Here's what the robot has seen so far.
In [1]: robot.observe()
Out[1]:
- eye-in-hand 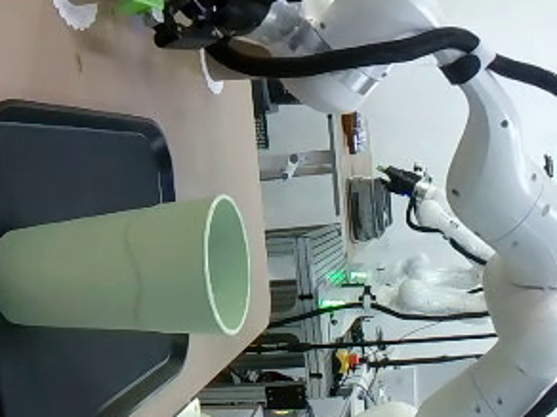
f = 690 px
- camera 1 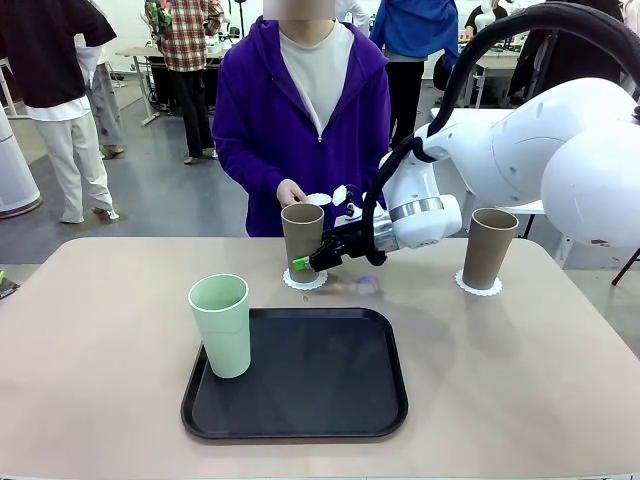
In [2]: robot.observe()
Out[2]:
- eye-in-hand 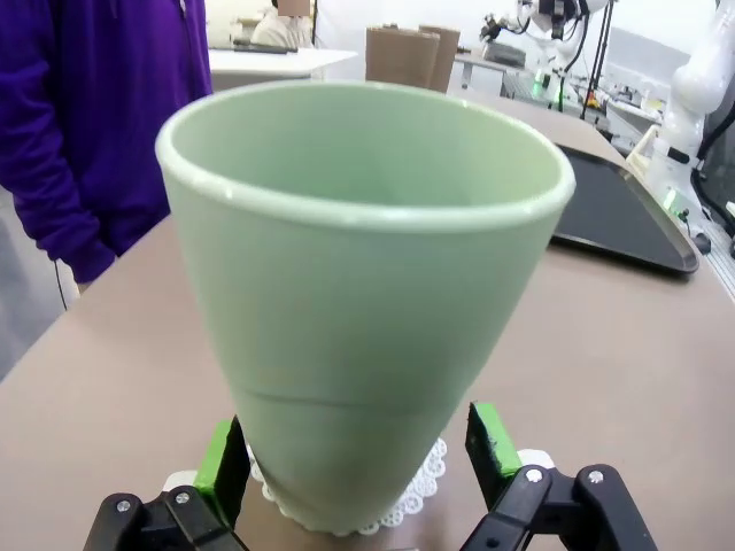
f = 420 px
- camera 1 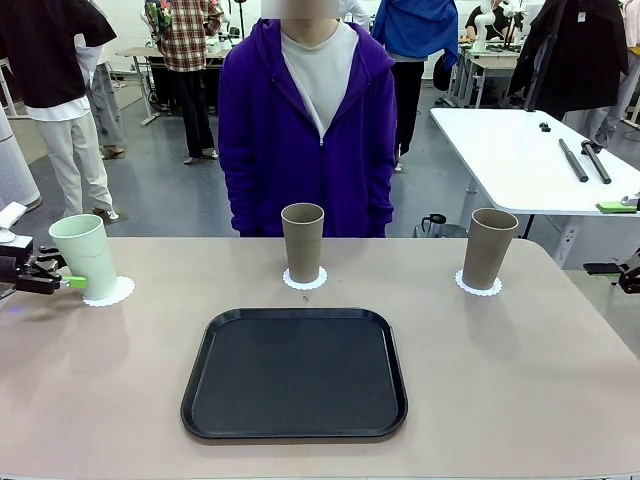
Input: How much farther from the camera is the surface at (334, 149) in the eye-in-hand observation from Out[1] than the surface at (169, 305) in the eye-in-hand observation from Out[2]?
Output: 203.5 cm
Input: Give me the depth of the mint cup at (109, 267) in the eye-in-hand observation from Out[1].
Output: 39.9 cm
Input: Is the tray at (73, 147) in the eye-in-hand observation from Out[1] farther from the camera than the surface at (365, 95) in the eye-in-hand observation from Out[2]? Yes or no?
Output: yes
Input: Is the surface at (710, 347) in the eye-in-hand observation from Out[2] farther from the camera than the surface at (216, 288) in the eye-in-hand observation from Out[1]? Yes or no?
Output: no
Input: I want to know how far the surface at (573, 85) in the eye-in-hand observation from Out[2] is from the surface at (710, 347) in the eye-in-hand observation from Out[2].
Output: 243.4 cm
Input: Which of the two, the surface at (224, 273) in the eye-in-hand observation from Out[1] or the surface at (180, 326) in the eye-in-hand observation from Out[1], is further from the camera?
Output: the surface at (224, 273) in the eye-in-hand observation from Out[1]
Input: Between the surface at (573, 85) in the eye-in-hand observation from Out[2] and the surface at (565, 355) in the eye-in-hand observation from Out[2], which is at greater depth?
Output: the surface at (573, 85) in the eye-in-hand observation from Out[2]
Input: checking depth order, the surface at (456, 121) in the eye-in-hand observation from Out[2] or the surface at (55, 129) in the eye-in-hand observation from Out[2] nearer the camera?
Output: the surface at (456, 121) in the eye-in-hand observation from Out[2]
